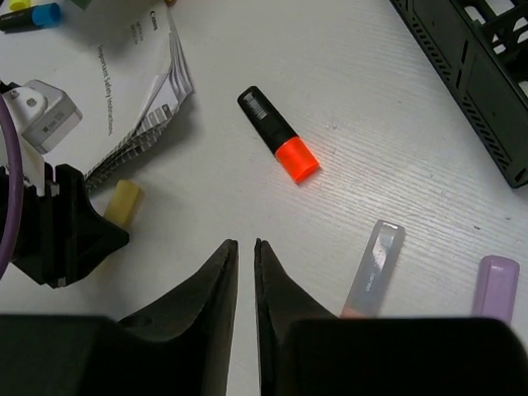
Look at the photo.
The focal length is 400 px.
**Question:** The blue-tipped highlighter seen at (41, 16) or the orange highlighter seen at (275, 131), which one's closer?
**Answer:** the orange highlighter

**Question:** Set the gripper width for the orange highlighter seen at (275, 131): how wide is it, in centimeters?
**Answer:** 2.5 cm

